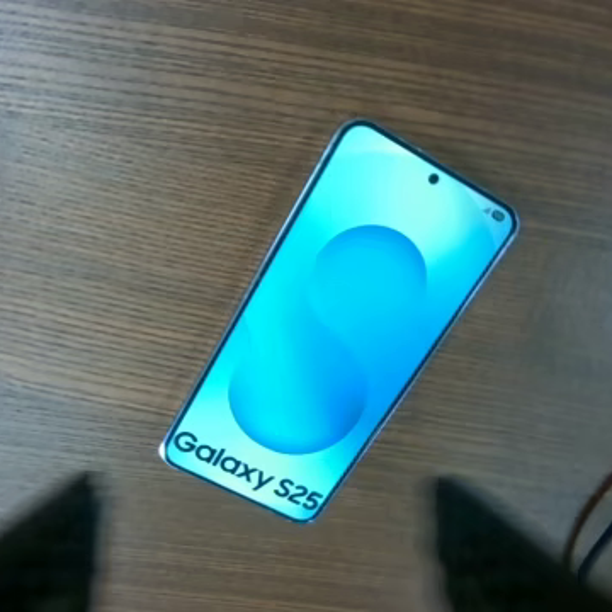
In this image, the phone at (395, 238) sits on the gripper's right.
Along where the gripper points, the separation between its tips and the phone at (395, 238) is 11.4 centimetres.
